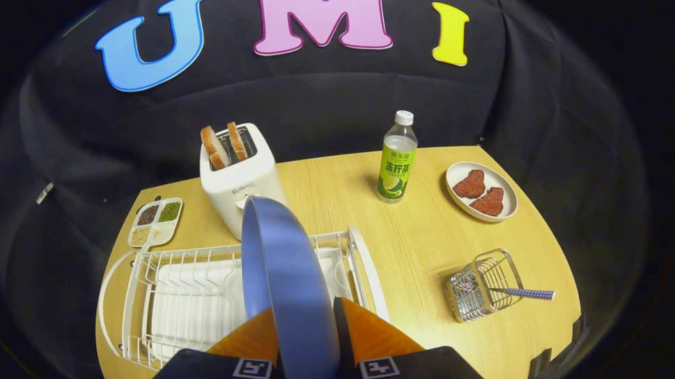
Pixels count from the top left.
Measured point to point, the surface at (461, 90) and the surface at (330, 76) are 46.4 cm apart.
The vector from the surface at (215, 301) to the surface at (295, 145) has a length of 49.9 cm.
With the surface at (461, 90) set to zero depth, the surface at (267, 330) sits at -54.4 cm.
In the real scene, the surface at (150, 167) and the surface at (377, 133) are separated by 71.2 cm, point to point.
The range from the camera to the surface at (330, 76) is 51.4 cm.
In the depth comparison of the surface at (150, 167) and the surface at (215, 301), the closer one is the surface at (215, 301).
